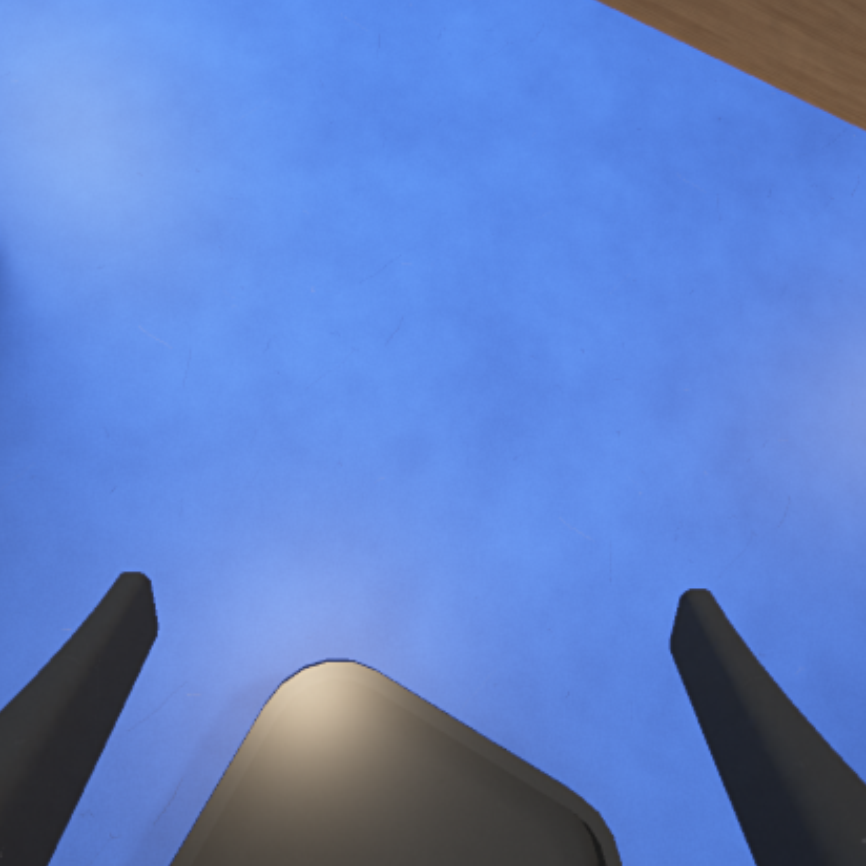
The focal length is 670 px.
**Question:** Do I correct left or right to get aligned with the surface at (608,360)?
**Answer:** right

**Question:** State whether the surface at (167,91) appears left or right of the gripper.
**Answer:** left

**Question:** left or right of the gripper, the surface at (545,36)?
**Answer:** right

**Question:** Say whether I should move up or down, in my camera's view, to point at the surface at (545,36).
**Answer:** up

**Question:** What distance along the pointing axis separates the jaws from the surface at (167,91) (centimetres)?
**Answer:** 21.7

